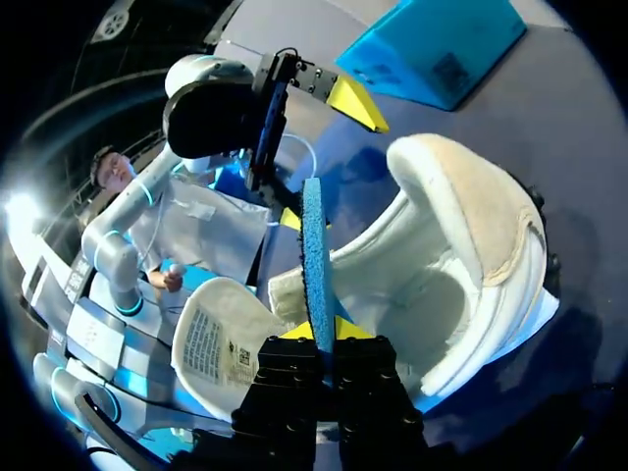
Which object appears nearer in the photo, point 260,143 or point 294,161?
point 260,143

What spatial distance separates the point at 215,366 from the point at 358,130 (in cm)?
49.0

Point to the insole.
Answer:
[312, 246]

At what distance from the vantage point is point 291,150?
1895 mm

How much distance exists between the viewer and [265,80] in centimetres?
11.9

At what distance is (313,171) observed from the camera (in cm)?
59.1

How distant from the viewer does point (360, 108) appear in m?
0.10

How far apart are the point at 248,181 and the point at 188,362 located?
0.532 feet

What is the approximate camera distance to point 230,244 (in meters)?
0.78

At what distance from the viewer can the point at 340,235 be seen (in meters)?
0.32

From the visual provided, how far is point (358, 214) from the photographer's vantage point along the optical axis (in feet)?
0.97

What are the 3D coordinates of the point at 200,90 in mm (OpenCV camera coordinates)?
(-98, -115, 104)

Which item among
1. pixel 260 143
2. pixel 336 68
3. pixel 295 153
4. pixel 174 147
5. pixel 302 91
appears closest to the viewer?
pixel 174 147

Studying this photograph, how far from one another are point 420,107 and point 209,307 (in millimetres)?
364

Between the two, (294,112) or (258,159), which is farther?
(294,112)

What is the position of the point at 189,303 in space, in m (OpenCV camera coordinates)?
(-0.070, 0.032, 0.084)

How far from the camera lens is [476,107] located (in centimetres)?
15.9

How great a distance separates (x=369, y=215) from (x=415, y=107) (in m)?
0.21
